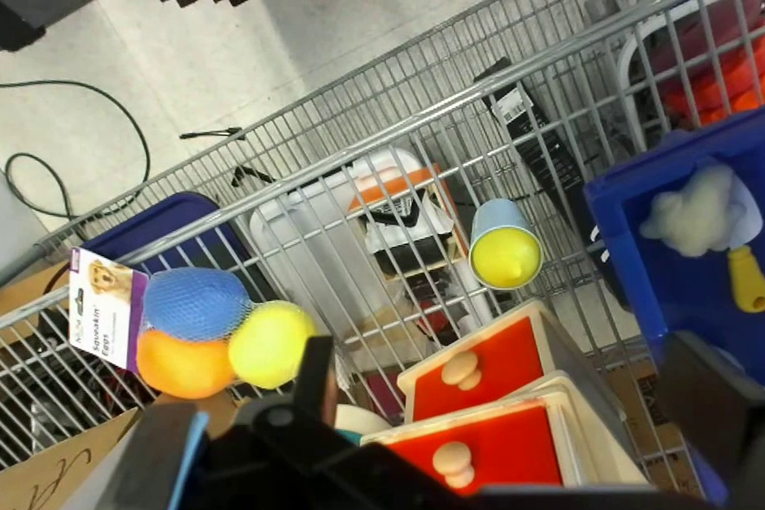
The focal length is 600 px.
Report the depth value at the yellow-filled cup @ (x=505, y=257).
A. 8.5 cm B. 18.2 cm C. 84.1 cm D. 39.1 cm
D
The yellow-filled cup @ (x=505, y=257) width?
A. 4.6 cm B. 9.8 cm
A
